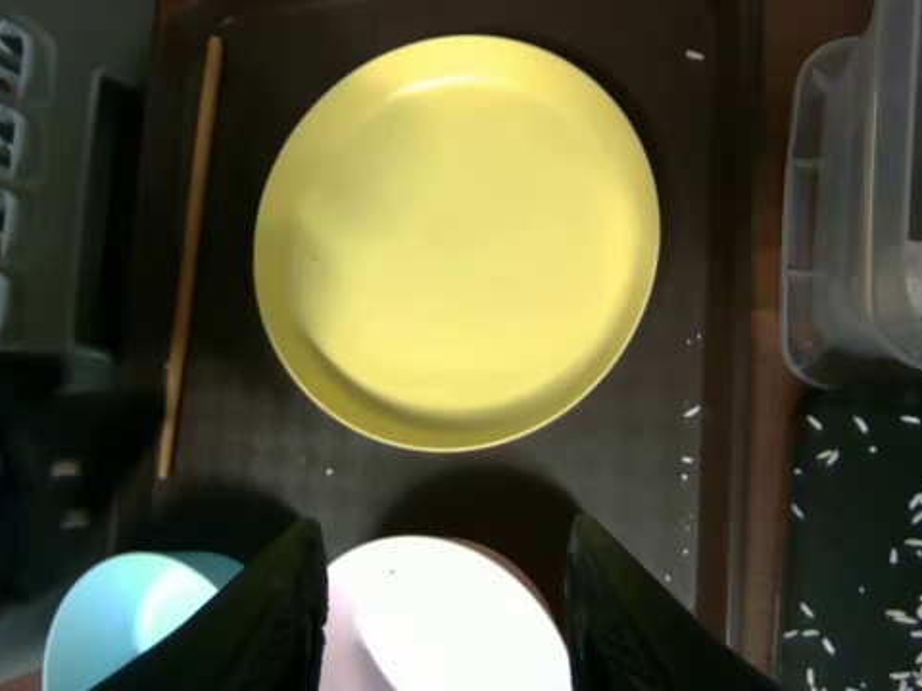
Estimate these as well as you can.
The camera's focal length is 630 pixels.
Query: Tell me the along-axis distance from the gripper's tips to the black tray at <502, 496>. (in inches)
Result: Still 6.0 in.
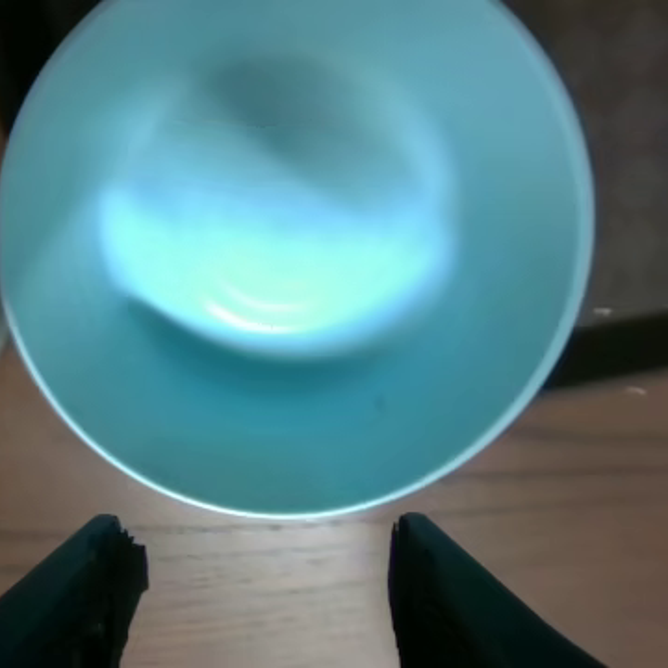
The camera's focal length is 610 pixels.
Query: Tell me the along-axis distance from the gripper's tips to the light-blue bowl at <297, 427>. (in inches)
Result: Still 2.7 in.
